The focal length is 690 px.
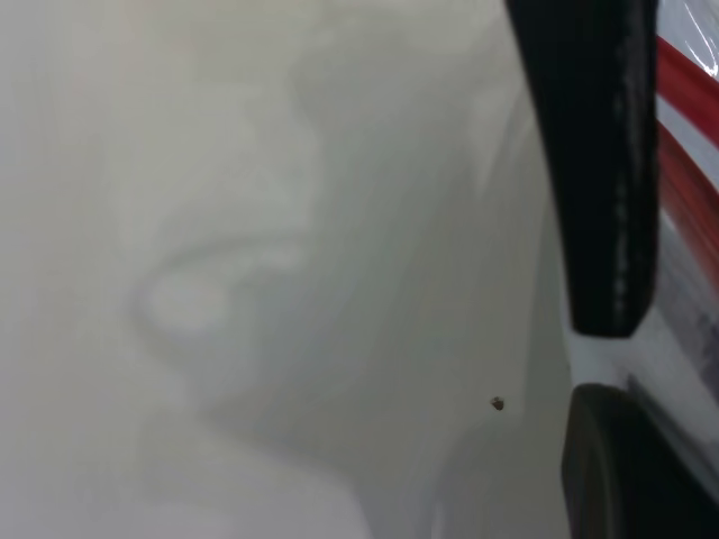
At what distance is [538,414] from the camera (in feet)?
0.791

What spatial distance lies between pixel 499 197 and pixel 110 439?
178mm

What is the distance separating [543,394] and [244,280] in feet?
0.395

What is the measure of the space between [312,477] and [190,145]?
0.157m

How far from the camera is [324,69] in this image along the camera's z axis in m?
0.329

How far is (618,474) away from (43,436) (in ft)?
0.666

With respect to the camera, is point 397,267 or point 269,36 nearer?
point 397,267

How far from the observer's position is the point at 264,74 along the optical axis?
0.327 m

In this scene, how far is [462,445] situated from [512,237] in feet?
0.301

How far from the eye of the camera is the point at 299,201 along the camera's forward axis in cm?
29.0

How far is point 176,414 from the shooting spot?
241 mm

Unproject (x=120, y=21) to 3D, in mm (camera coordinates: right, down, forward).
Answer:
(-121, -126, 343)

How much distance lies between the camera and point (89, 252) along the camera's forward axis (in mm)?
275

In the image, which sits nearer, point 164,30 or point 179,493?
point 179,493

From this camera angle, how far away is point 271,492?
227 millimetres

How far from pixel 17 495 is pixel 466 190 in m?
0.202

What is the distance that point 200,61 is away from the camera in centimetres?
33.0

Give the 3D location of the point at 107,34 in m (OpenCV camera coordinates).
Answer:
(-0.126, -0.119, 0.338)

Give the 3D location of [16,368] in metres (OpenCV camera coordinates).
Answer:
(-0.125, 0.033, 0.248)

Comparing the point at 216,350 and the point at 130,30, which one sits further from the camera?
the point at 130,30

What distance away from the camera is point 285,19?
346mm
